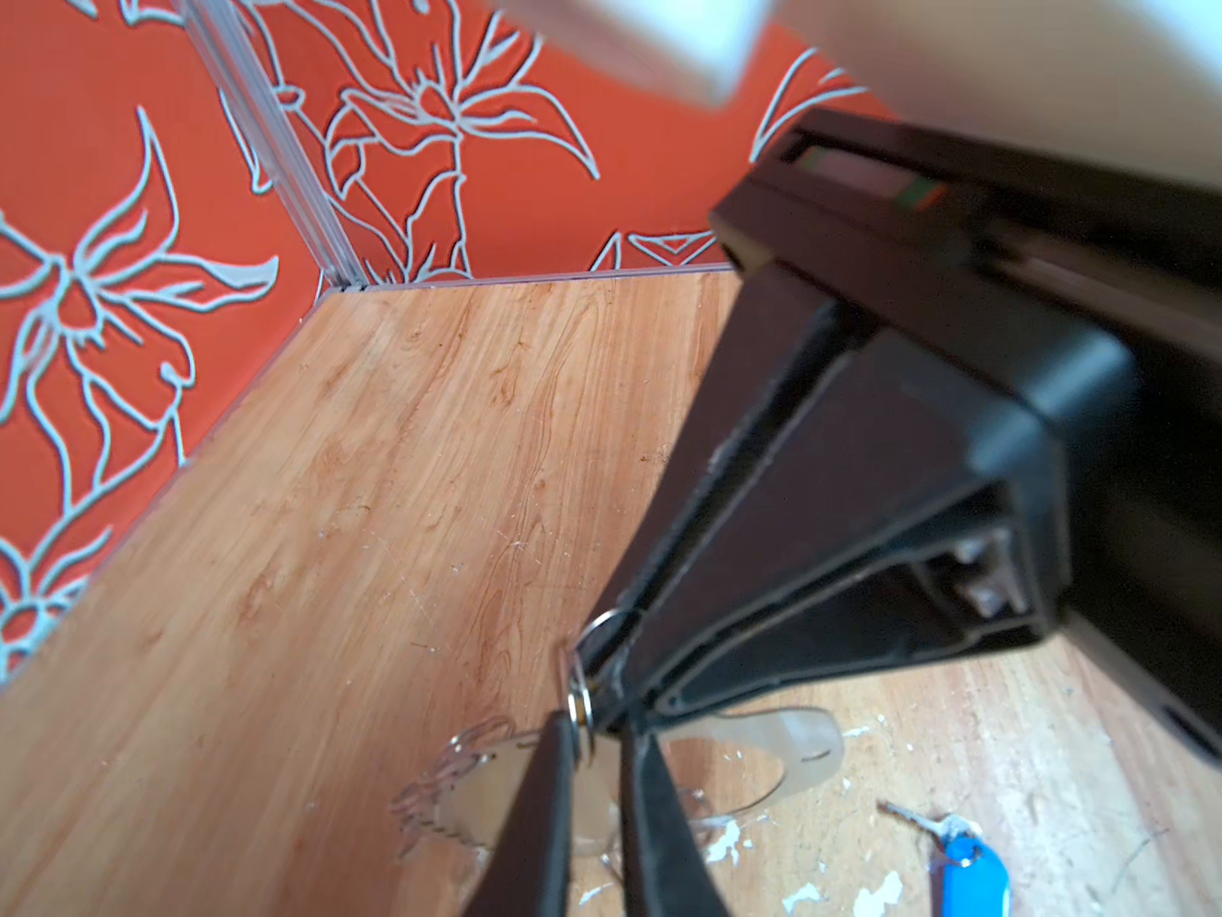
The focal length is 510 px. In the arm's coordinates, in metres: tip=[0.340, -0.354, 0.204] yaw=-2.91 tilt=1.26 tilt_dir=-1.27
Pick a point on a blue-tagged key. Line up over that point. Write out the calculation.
Blue-tagged key: at (974, 873)
Spot straight below the gripper: (588, 737)
Error right in the picture ≈ 0.120 m
Error up in the picture ≈ -0.003 m
Picture right, in the arm's axes = (cos(yaw), sin(yaw)) = (cos(-2.91), sin(-2.91)) = (-0.973, -0.230)
Picture up, in the arm's axes = (-sin(yaw), cos(yaw)) = (0.230, -0.973)
Move = error right × picture right + error up × picture up = 0.120 × (-0.973, -0.230) + (-0.003) × (0.230, -0.973) = (-0.117, -0.025) m
Goal = tip + move = (0.340, -0.354) + (-0.117, -0.025) = (0.223, -0.379) m
Distance to move = √((-0.117)² + (-0.025)²) = 0.120 m
Lined up already (within 0.02 m)? 0.120 ≥ 0.02, so no
